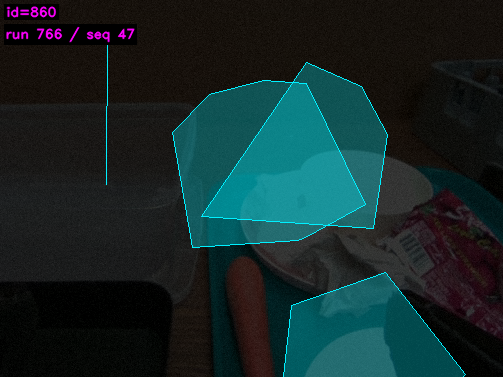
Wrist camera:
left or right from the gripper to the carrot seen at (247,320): right
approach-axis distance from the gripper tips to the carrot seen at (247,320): 116 millimetres
